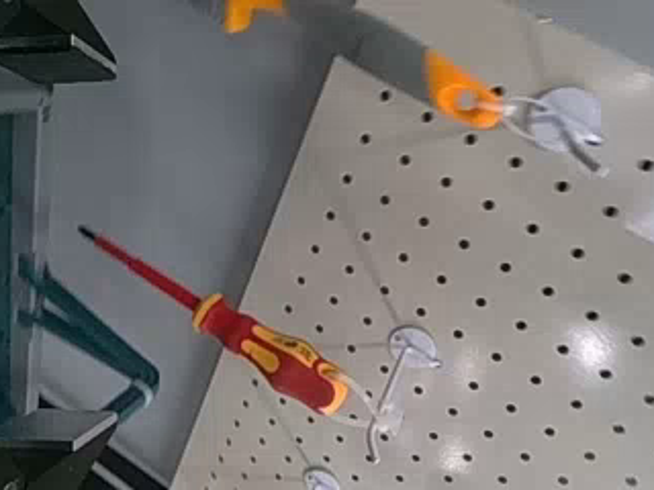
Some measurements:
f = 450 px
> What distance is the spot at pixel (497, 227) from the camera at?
26.5 centimetres
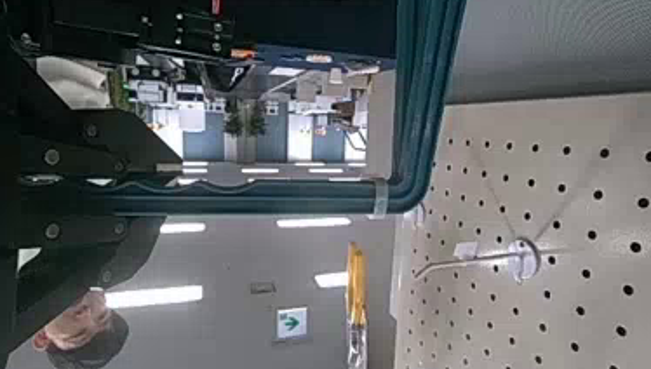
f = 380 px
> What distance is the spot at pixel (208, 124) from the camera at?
625.2 centimetres
